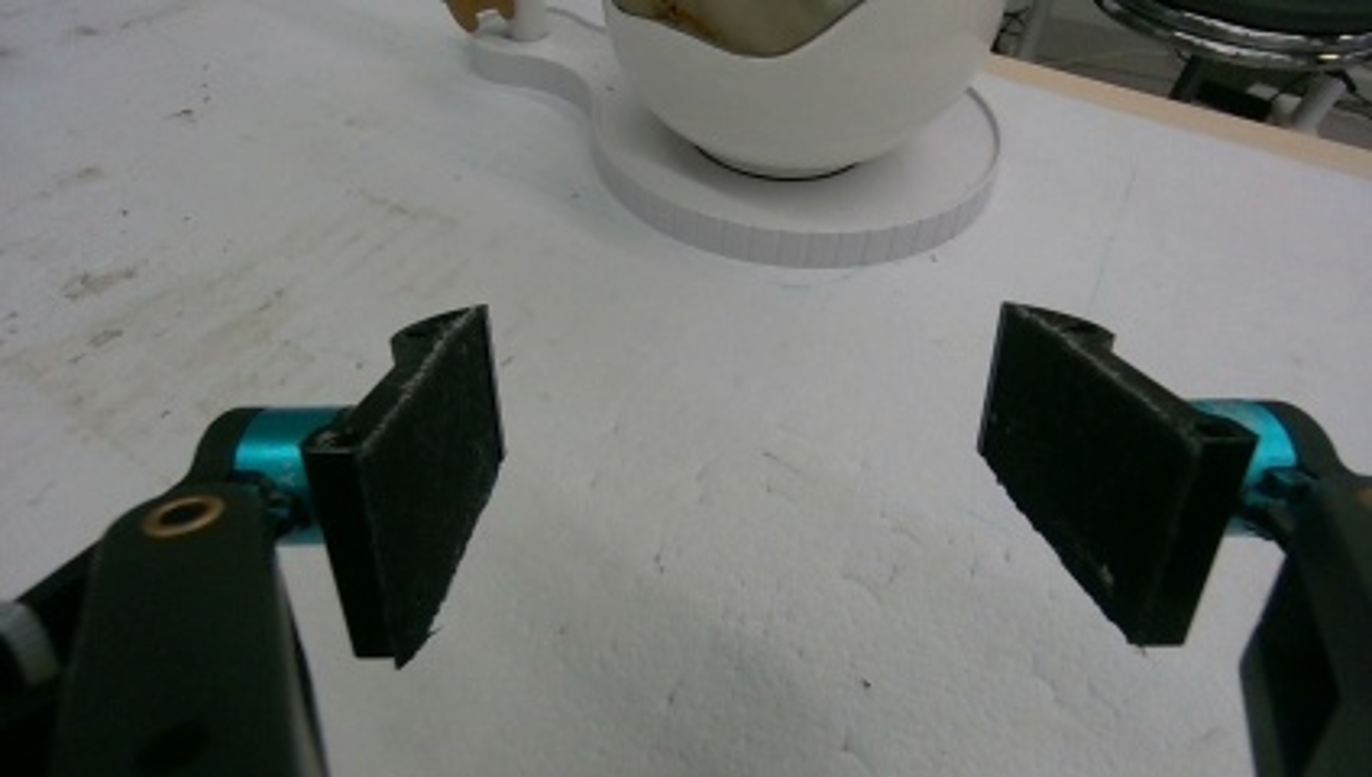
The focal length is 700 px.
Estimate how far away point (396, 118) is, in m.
0.309
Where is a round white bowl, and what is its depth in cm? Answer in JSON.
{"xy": [800, 72], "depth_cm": 20.3}
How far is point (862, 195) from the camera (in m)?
0.256
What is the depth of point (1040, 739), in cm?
14.7
